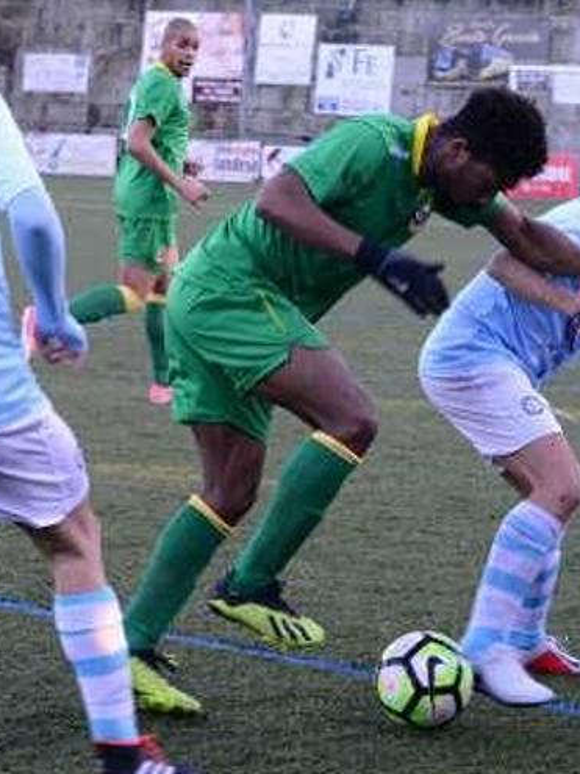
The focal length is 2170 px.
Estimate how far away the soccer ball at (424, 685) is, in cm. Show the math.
Endpoints: (374, 679), (475, 679)
Actual size ≈ 26.8 cm
Apparent size = 475 - 374 = 101 px
Distance = focal length * actual size / apparent size = 2170 * 26.8 / 101 = 575.8 cm
